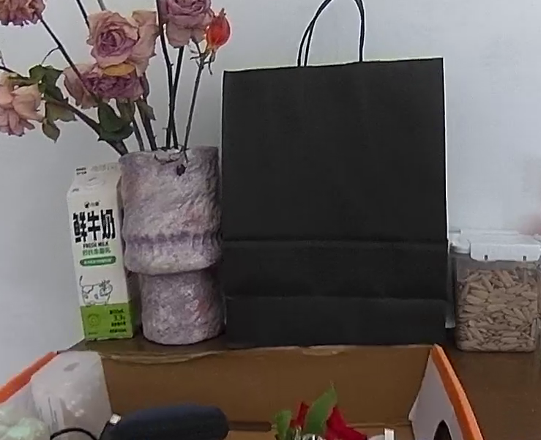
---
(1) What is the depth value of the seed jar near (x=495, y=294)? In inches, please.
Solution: Around 22.1 inches.
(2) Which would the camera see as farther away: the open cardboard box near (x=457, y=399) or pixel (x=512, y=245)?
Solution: Farther: pixel (x=512, y=245)
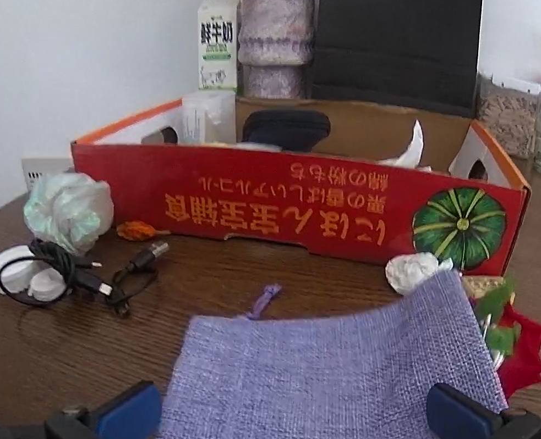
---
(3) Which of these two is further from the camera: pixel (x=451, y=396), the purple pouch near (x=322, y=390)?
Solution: Farther: the purple pouch near (x=322, y=390)
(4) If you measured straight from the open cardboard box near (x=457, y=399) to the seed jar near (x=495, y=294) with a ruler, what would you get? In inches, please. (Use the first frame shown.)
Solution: Approximately 11.3 inches.
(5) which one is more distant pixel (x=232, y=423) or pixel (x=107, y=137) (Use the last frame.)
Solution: It's pixel (x=107, y=137).
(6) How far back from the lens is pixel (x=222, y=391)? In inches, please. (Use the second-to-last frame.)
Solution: Roughly 17.0 inches.
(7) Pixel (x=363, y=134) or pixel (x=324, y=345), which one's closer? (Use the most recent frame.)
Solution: Pixel (x=324, y=345), I think.
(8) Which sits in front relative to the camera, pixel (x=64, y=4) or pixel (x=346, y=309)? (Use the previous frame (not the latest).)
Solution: Pixel (x=346, y=309) is nearer the lens.
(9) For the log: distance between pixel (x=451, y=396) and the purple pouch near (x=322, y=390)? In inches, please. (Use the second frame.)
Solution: The distance is about 2.9 inches.
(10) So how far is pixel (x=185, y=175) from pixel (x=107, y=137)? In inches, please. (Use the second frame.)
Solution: Around 4.4 inches, point to point.
